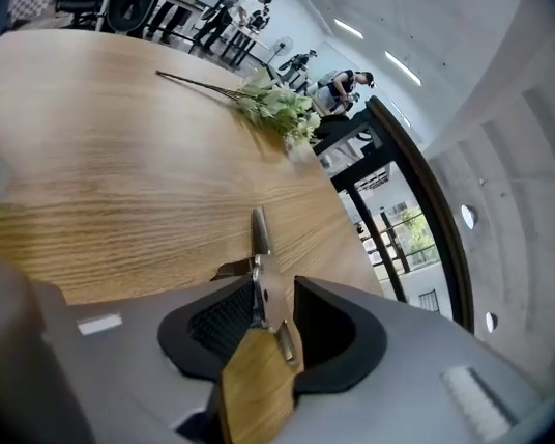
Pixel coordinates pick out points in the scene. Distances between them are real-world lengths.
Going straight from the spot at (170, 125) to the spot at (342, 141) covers 556 millimetres.
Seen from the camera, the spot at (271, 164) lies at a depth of 268 millimetres.
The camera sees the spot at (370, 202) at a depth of 6998 millimetres.
